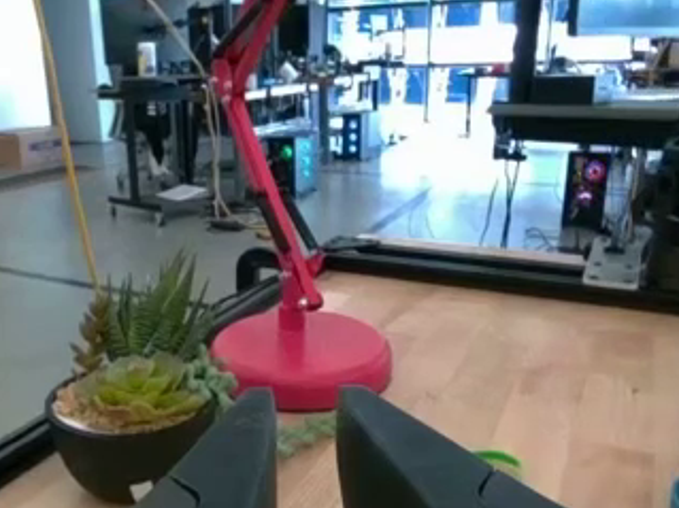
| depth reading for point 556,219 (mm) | 3546 |
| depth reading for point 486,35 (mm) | 4558 |
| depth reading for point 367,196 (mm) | 3920 |
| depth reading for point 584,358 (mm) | 604 |
